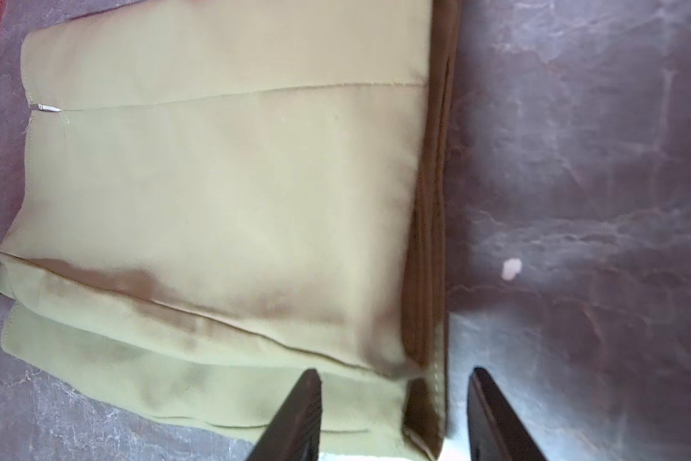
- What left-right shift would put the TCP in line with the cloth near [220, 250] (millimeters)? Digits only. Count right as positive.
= -75
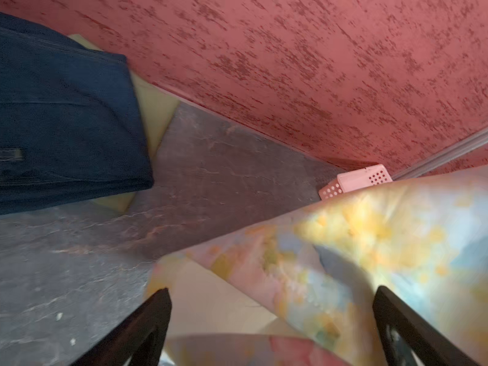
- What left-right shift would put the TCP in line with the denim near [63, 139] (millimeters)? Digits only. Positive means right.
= -238
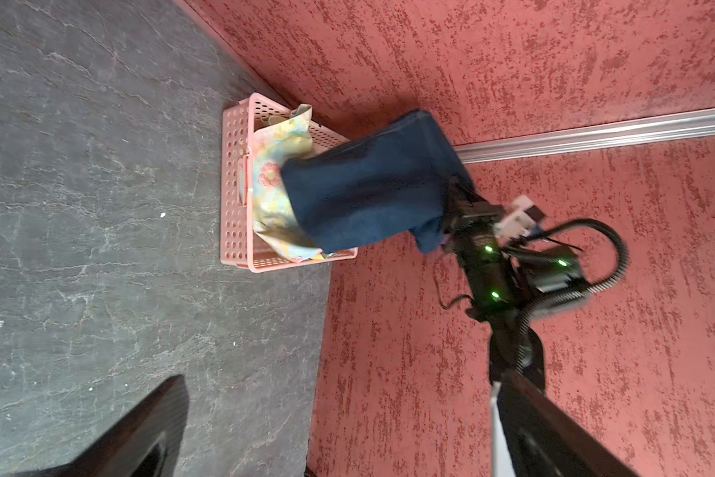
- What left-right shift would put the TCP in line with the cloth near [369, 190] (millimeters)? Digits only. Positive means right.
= 37
